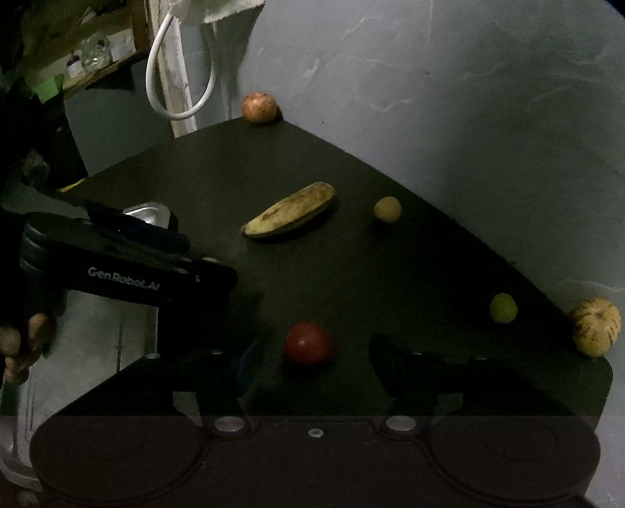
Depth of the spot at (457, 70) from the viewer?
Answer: 20.4 cm
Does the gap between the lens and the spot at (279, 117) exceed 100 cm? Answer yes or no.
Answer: no
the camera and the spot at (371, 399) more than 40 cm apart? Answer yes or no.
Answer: no
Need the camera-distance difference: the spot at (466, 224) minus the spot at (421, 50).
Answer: 7.0 cm
